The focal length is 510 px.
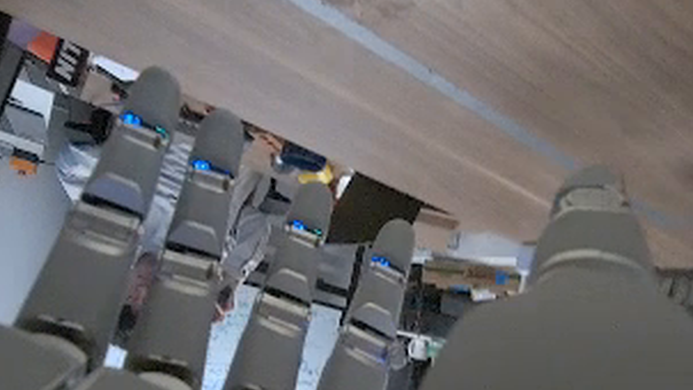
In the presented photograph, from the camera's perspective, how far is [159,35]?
448 mm

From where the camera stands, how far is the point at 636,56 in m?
0.33

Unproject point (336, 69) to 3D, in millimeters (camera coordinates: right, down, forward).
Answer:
(-8, -87, 421)

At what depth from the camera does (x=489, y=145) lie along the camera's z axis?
1.532ft

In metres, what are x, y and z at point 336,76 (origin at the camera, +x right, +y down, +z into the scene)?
(-0.009, -0.084, 0.429)

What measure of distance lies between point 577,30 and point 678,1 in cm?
5.1

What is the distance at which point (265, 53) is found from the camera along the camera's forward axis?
0.43 meters

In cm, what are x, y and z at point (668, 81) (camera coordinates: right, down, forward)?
(20.4, -6.3, 33.9)

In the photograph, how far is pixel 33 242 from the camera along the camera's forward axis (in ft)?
7.03

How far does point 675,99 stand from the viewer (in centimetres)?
35.3

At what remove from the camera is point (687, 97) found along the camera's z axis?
0.35 m

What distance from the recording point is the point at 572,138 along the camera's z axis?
0.43 m

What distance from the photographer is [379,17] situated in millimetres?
354
